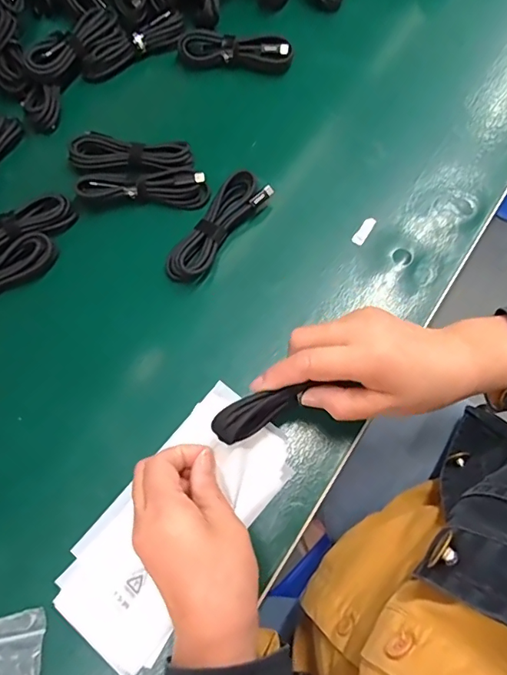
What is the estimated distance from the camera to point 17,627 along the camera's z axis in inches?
12.84

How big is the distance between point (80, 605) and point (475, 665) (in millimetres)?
253

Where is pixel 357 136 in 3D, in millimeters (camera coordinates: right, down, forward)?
(98, -190, 459)

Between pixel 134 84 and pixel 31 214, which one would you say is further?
pixel 134 84

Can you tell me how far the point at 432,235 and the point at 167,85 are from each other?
0.993 ft

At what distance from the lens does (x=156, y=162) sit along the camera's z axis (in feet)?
1.44

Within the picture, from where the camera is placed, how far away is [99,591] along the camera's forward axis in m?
0.33

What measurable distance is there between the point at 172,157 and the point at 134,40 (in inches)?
5.57

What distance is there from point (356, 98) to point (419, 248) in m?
0.17

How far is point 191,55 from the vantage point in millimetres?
479

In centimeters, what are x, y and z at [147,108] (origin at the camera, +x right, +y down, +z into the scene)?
(-10.8, -23.2, 49.1)

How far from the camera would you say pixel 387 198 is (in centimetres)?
43.6

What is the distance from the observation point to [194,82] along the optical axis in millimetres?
485

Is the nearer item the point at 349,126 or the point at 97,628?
the point at 97,628

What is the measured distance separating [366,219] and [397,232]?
0.03 meters

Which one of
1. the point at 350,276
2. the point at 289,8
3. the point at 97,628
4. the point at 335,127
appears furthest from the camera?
the point at 289,8

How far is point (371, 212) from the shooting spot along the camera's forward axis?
1.416ft

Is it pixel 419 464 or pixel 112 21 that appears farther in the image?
pixel 112 21

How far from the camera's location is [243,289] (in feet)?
1.46

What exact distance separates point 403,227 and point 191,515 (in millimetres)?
297

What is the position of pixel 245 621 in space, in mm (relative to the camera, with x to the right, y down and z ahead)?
(-4, 156, 267)

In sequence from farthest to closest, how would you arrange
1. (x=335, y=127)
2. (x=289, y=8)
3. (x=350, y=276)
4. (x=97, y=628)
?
(x=289, y=8) > (x=335, y=127) > (x=350, y=276) > (x=97, y=628)

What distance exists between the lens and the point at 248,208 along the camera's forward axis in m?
0.42
